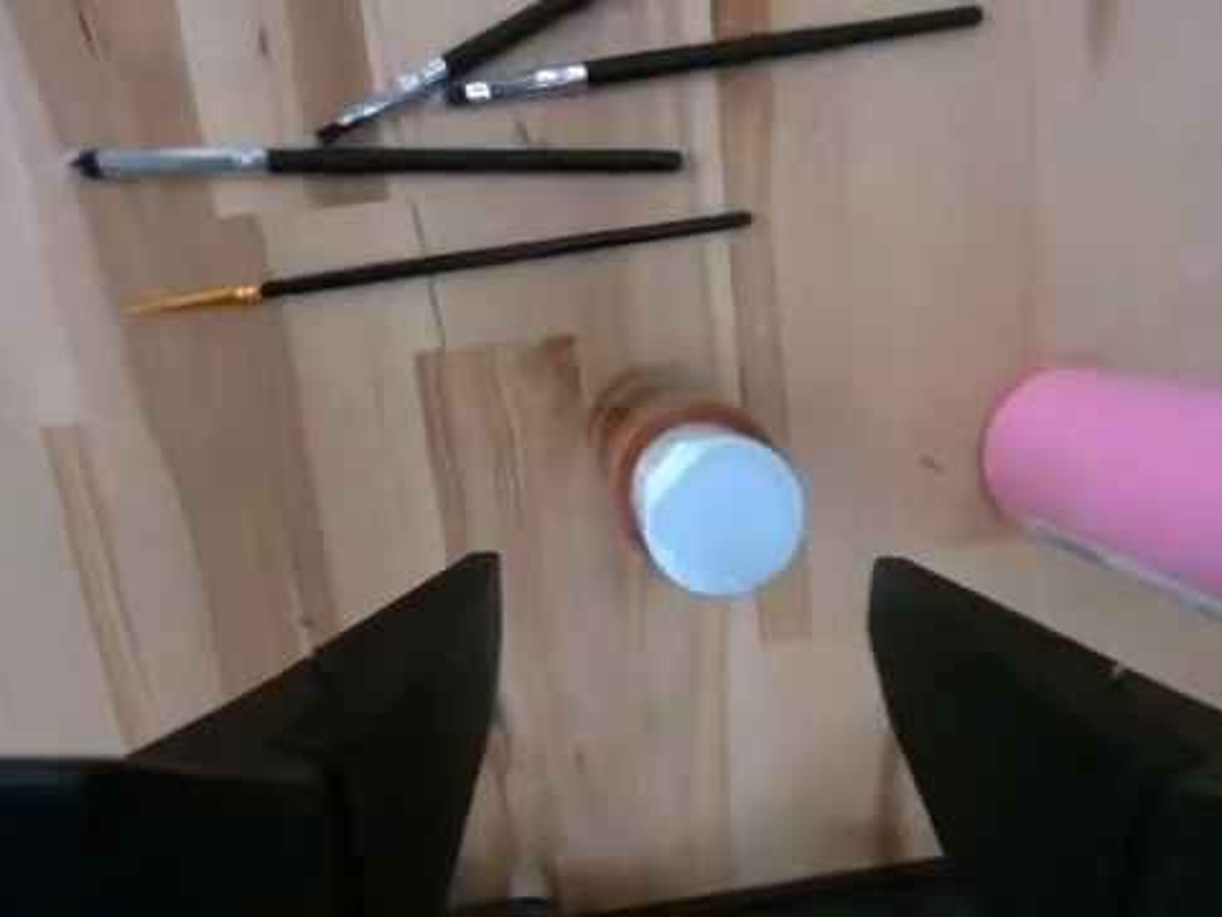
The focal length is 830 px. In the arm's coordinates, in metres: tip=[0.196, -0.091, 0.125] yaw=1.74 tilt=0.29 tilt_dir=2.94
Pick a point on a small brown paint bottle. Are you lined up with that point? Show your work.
Small brown paint bottle: at (701, 485)
Where the gripper would land: (659, 571)
Gap right in the picture ≈ 0.006 m
Gap up in the picture ≈ 0.014 m
Picture right, in the arm's axes = (cos(yaw), sin(yaw)) = (cos(1.74), sin(1.74)) = (-0.168, 0.986)
Picture up, in the arm's axes = (-sin(yaw), cos(yaw)) = (-0.986, -0.168)
Move = gap right * picture right + gap up * picture up = 0.006 * (-0.168, 0.986) + 0.014 * (-0.986, -0.168) = (-0.015, 0.004) m
Target = tip + move = (0.196, -0.091) + (-0.015, 0.004) = (0.181, -0.087) m
Distance to move = sqrt((-0.015)^2 + 0.004^2) = 0.016 m
Lined up (within 0.02 m)? 0.016 < 0.02, so yes
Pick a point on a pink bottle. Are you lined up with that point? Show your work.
Pink bottle: at (1220, 510)
Where the gripper would land: (659, 571)
Gap right in the picture ≈ 0.111 m
Gap up in the picture ≈ 0.006 m
Picture right, in the arm's axes = (cos(yaw), sin(yaw)) = (cos(1.74), sin(1.74)) = (-0.168, 0.986)
Picture up, in the arm's axes = (-sin(yaw), cos(yaw)) = (-0.986, -0.168)
Move = gap right * picture right + gap up * picture up = 0.111 * (-0.168, 0.986) + 0.006 * (-0.986, -0.168) = (-0.025, 0.108) m
Target = tip + move = (0.196, -0.091) + (-0.025, 0.108) = (0.171, 0.017) m
Distance to move = sqrt((-0.025)^2 + 0.108^2) = 0.111 m
Lined up (within 0.02 m)? 0.111 >= 0.02, so no
